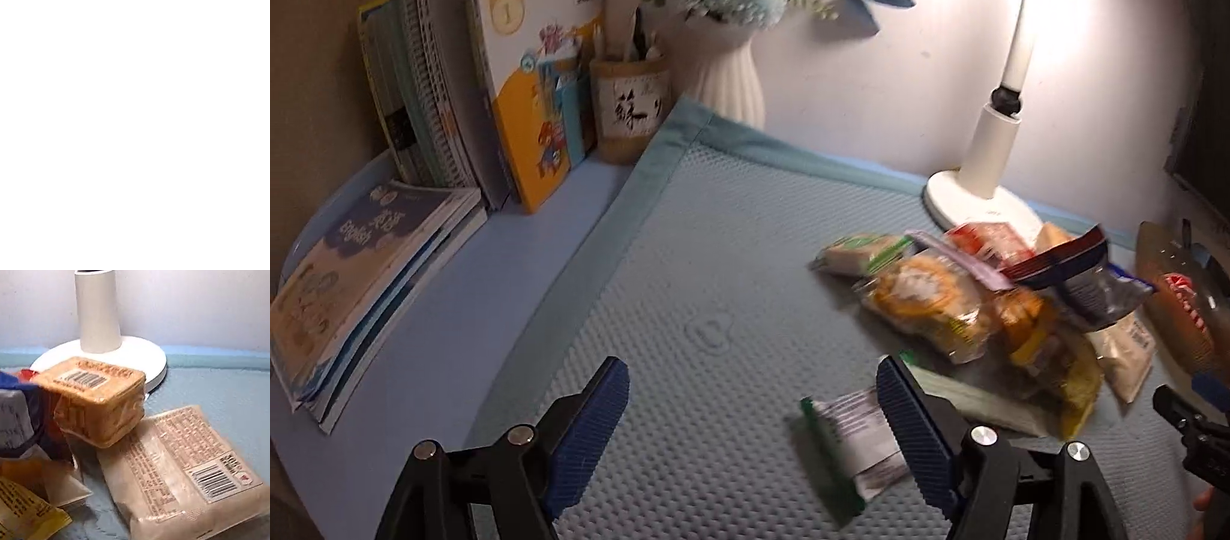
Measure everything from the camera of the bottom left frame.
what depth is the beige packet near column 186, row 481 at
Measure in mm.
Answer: Roughly 175 mm from the viewpoint.
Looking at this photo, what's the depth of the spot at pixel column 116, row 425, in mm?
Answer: Approximately 198 mm.
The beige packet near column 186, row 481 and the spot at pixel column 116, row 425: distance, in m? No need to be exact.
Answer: I get 0.06 m.
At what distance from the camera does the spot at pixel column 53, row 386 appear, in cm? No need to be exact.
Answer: About 20 cm from the camera.
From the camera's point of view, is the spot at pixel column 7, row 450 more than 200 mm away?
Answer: No.
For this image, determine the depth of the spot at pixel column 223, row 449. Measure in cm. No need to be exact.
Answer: Maybe 19 cm.
